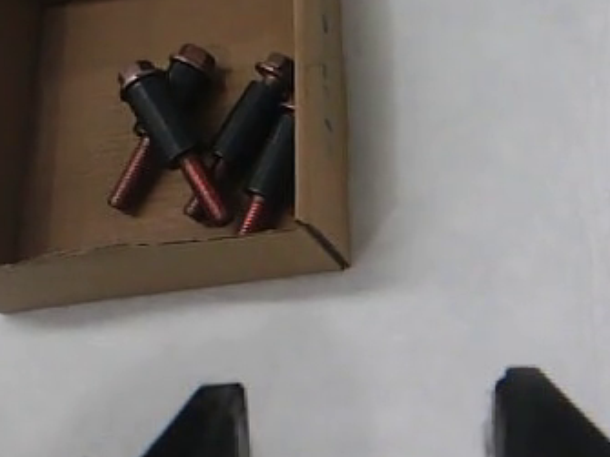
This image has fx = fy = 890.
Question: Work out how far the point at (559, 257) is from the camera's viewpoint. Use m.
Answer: 0.306 m.

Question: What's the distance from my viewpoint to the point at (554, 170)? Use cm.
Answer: 31.7 cm.

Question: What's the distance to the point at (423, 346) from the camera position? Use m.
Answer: 0.312 m.

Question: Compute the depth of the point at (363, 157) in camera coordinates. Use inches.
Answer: 13.6 in.

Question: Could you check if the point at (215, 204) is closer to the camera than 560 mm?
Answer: Yes.

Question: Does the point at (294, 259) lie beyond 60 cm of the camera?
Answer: No.

